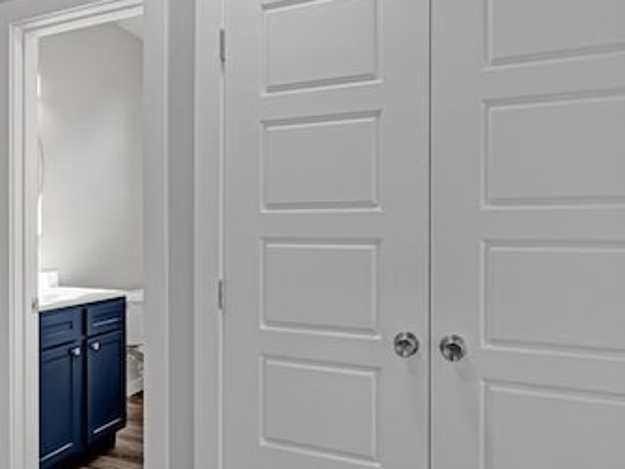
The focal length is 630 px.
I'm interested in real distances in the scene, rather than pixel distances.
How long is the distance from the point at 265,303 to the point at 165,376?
448 millimetres

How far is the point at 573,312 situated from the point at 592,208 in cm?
26

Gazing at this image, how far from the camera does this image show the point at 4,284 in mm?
2397

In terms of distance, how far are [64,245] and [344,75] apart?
3.02 metres

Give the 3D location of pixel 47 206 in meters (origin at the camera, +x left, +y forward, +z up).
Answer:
(1.80, 4.07, 0.19)

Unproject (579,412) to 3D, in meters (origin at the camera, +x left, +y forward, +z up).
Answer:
(-0.64, 1.67, -0.43)

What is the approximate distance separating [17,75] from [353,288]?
164 centimetres

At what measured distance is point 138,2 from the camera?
7.09 feet

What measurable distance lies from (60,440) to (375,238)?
203cm

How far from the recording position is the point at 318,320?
1.91 metres

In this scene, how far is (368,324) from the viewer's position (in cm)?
186

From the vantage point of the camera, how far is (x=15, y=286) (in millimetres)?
2420

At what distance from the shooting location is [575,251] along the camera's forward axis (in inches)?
65.4

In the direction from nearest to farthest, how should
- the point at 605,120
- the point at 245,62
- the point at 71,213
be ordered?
1. the point at 605,120
2. the point at 245,62
3. the point at 71,213

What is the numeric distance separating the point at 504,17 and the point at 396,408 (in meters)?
1.08

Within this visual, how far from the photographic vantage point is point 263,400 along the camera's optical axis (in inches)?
78.0

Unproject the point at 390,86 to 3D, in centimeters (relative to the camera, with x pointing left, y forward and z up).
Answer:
(-21, 181, 41)

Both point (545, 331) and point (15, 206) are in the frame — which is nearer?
point (545, 331)

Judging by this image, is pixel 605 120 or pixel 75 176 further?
pixel 75 176

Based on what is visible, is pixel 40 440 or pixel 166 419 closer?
pixel 166 419

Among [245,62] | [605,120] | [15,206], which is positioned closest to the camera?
[605,120]

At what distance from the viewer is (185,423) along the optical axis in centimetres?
207

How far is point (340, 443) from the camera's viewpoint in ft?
6.21
